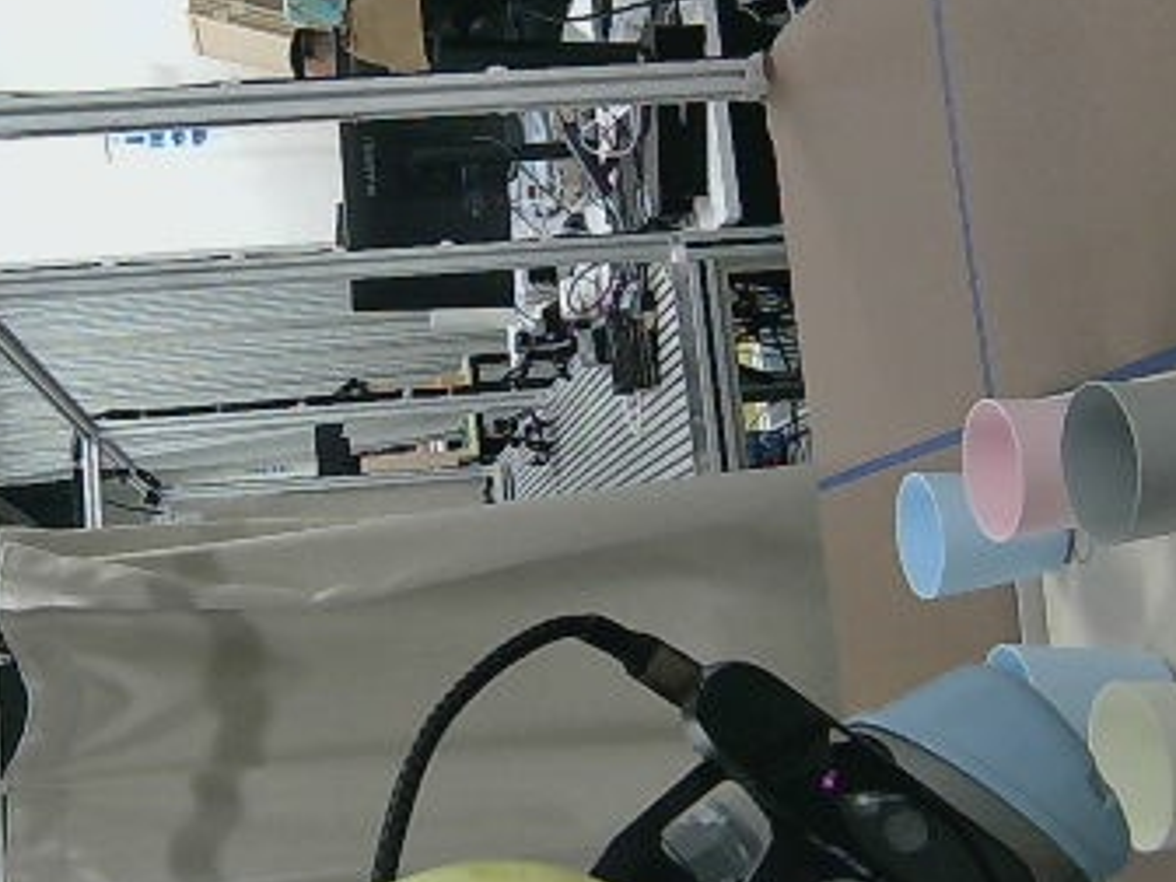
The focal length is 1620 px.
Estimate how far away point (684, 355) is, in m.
2.11
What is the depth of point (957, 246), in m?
1.09
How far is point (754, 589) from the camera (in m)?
1.97
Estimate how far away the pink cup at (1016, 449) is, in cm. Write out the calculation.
Actual span ≈ 6.9 cm
Edges: (1015, 401), (1019, 534)
Apparent span = √((1019 − 1015)² + (534 − 401)²) = 133 px
Distance from the camera = focal length × actual span / apparent span = 1620 × 6.9 / 133 = 84.0 cm
